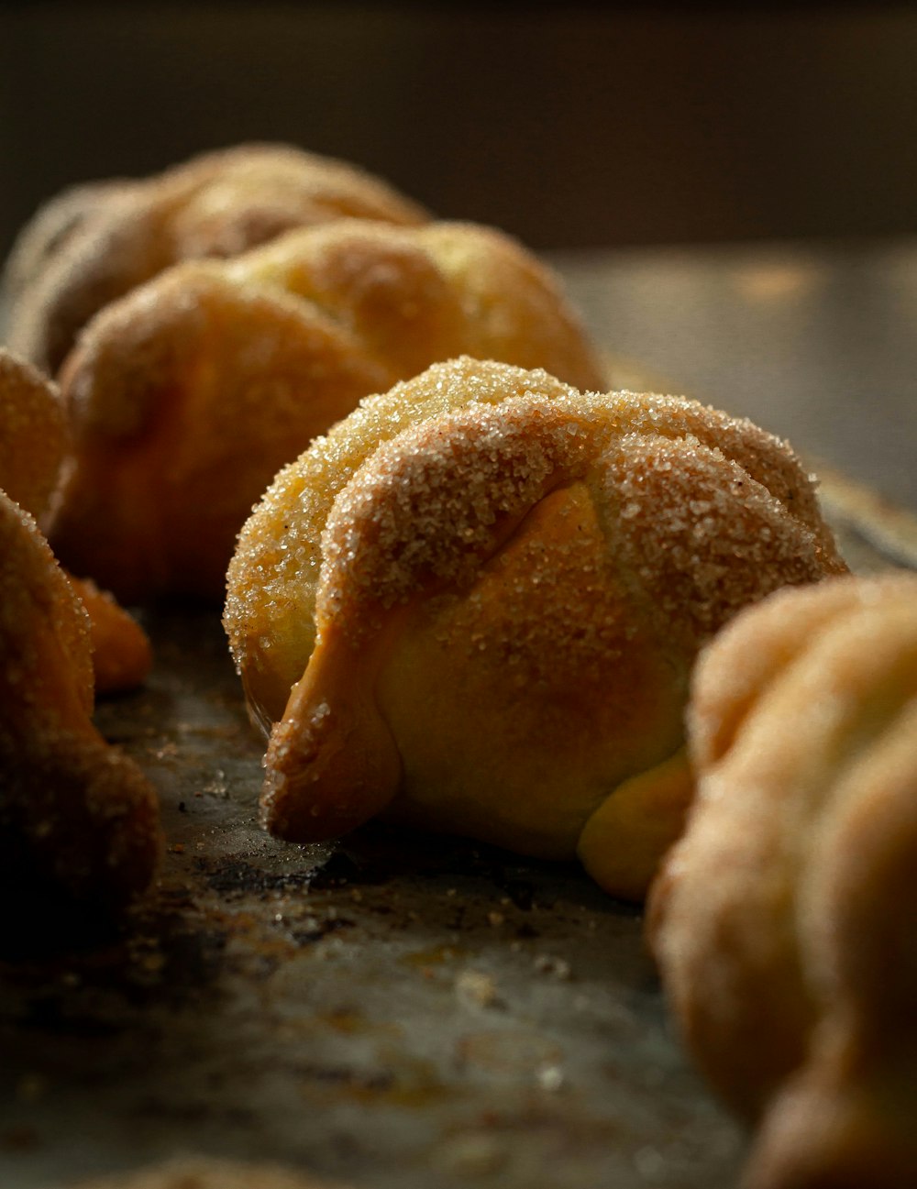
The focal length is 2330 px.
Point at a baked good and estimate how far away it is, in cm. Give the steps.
Location: (505, 611)
Opposite edges: (263, 724), (800, 472)
Apparent span = √((800 − 263)² + (724 − 472)²) = 593 px
Physical span ≈ 9.5 cm
Depth = focal length × physical span ÷ apparent span = 2330 × 9.5 ÷ 593 = 37.3 cm
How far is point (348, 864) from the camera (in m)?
0.39
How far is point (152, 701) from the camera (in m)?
0.46
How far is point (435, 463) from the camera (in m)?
0.37
